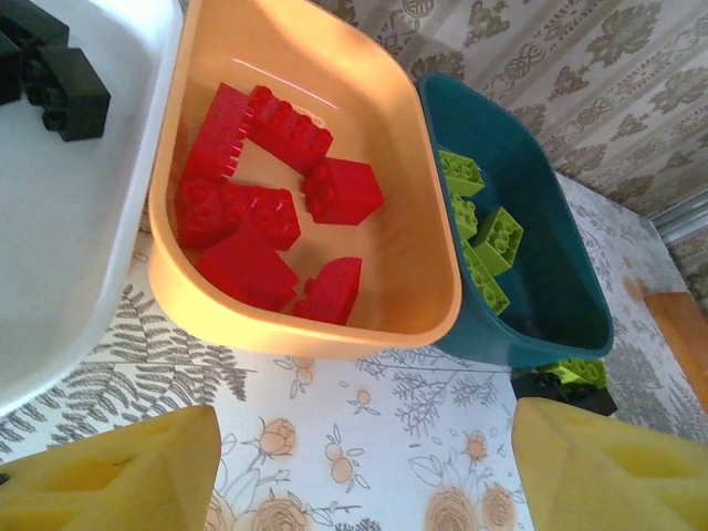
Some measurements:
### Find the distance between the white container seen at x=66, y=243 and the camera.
About 19.6 cm

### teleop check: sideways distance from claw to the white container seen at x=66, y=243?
Left: 13.6 cm

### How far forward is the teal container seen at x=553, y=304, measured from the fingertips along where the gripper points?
About 24.3 cm

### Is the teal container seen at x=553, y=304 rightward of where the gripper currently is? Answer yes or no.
Yes

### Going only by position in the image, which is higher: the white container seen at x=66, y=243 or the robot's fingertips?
The white container seen at x=66, y=243

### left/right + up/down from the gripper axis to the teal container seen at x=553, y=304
Right: 16.2 cm, then down: 11.5 cm

